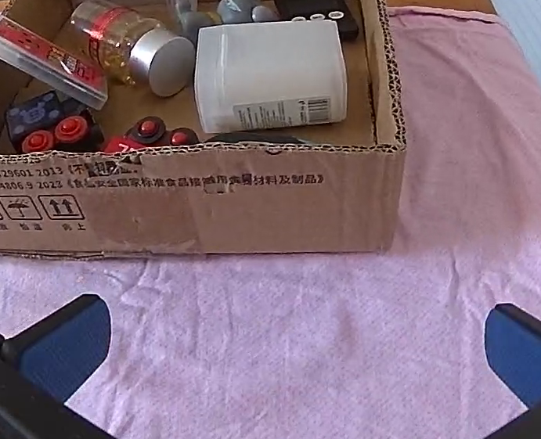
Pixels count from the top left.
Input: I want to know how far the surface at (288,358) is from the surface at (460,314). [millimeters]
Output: 89 mm
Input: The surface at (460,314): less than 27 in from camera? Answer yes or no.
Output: yes
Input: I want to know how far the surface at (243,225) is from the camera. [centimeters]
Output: 28.2 cm
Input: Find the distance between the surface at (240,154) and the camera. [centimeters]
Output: 24.5 cm
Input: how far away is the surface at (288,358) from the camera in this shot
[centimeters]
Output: 27.2 cm
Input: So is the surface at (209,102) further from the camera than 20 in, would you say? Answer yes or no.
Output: no
